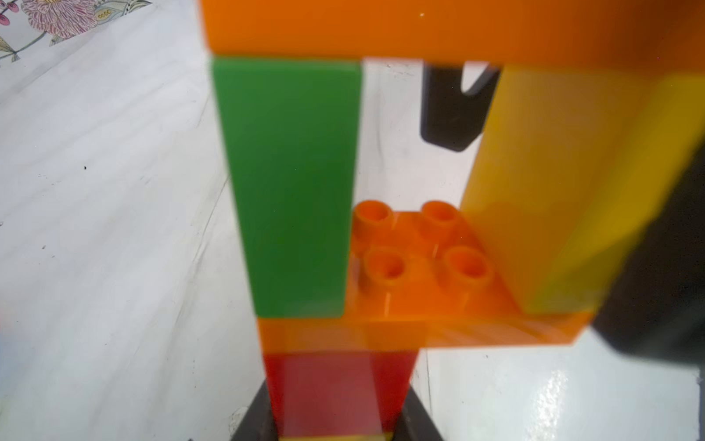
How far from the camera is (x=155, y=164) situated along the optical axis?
0.249 m

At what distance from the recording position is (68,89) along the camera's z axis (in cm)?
32.2

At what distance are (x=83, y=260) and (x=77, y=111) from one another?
19.8cm

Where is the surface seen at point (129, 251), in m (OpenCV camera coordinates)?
(-0.157, 0.021, 0.199)

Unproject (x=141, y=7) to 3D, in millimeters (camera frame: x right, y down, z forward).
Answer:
(-365, -345, 489)

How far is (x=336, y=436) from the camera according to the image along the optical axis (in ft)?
0.276

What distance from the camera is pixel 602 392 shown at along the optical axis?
0.509 ft

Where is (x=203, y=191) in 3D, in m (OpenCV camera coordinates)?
(-0.120, -0.022, 0.231)

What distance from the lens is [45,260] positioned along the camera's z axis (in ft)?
0.642

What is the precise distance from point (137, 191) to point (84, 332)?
0.108 meters

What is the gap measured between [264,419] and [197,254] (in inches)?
6.12

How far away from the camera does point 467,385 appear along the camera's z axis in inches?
6.11

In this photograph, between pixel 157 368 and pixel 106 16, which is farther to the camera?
pixel 106 16

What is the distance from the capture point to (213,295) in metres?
0.181

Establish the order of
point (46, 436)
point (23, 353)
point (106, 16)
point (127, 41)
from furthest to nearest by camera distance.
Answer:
1. point (106, 16)
2. point (127, 41)
3. point (23, 353)
4. point (46, 436)

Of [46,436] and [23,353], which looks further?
[23,353]

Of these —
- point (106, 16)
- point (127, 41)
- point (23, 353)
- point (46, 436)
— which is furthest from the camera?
point (106, 16)

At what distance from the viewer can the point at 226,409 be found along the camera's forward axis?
0.482 feet

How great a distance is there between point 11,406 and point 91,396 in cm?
4.2

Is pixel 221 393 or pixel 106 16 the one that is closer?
pixel 221 393

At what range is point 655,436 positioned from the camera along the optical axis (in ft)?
0.477

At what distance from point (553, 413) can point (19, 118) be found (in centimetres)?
50.8

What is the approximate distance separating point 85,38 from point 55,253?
36.8cm
